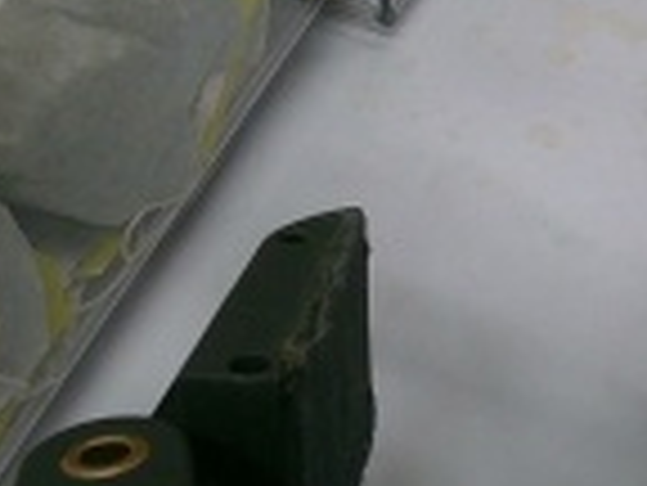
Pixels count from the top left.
The spot at column 500, row 416 lies at roughly 5 inches from the camera.
The spot at column 442, row 326 appears at a camera distance of 5 inches.
The camera sees the spot at column 465, row 173 at a depth of 5 inches.
Measured from the camera, the closer of the spot at column 590, row 344 and the spot at column 244, row 155 is the spot at column 590, row 344.
